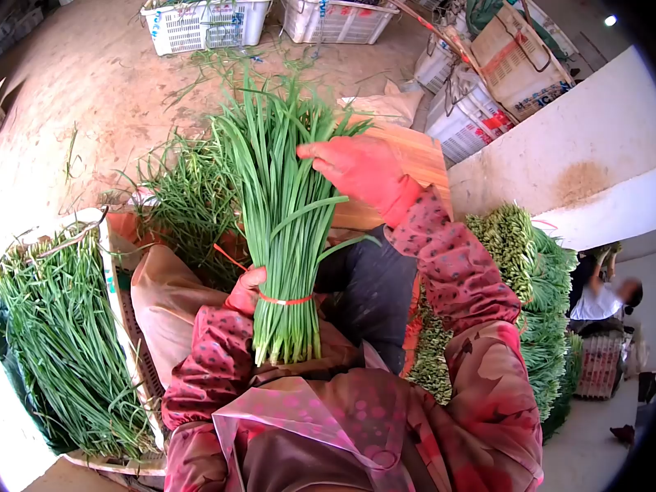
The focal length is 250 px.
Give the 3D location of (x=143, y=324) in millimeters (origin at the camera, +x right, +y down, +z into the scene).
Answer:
(-306, 132, 323)

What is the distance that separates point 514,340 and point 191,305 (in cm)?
49.7

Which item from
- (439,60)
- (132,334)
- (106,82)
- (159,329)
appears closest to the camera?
(159,329)

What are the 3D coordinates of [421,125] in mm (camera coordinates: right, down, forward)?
(529, -663, 1212)

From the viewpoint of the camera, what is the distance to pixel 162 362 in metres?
0.331

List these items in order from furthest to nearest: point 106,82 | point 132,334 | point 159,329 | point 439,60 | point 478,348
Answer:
point 439,60 > point 106,82 > point 132,334 > point 159,329 > point 478,348

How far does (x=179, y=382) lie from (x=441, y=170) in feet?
3.114

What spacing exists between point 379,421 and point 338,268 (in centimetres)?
44.8

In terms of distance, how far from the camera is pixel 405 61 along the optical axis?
130.6 centimetres

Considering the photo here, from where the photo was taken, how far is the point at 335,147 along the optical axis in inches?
10.81

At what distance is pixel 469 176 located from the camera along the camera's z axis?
1.004m

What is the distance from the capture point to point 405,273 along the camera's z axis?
19.62 inches

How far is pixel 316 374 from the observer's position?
36.1 cm

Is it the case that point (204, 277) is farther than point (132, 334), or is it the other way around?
point (204, 277)

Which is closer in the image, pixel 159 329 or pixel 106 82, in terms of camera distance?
pixel 159 329

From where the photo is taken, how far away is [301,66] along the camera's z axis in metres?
1.063

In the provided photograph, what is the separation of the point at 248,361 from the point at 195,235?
537 millimetres

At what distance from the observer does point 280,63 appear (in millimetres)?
1070

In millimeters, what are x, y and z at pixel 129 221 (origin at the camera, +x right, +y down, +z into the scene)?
(-717, -92, 705)

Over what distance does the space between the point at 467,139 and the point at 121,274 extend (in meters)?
1.455

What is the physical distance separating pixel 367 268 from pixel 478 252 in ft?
0.888

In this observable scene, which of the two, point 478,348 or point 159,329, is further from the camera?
point 159,329

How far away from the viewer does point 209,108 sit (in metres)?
0.877
